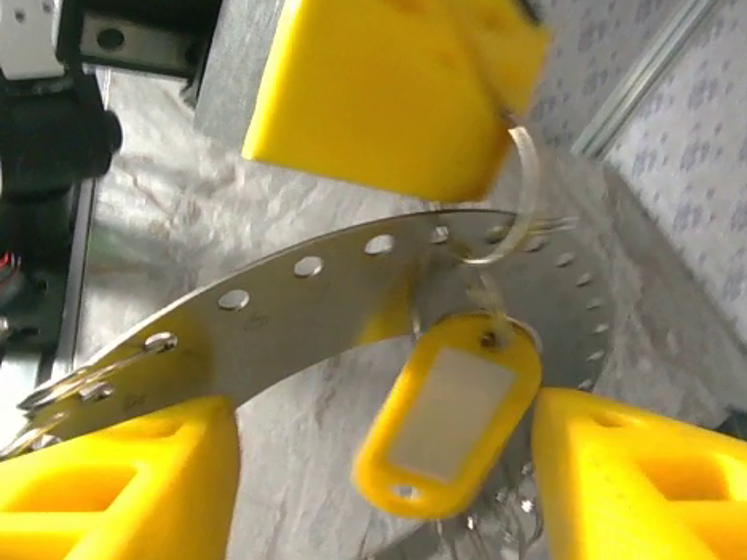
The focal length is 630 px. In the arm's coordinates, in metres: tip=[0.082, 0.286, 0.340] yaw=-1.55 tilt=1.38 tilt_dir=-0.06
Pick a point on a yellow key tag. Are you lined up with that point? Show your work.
Yellow key tag: at (450, 417)
Going straight down, the gripper lands: below the picture
Gap right in the picture ≈ 0.014 m
Gap up in the picture ≈ 0.008 m
Picture right, in the arm's axes = (cos(yaw), sin(yaw)) = (cos(-1.55), sin(-1.55)) = (0.021, -1.000)
Picture up, in the arm's axes = (-sin(yaw), cos(yaw)) = (1.000, 0.021)
Move = gap right × picture right + gap up × picture up = 0.014 × (0.021, -1.000) + 0.008 × (1.000, 0.021) = (0.008, -0.014) m
New position = tip + move = (0.082, 0.286) + (0.008, -0.014) = (0.090, 0.272) m
Distance to move = √(0.008² + (-0.014)²) = 0.016 m
Lined up (within 0.02 m)? 0.016 < 0.02, so yes
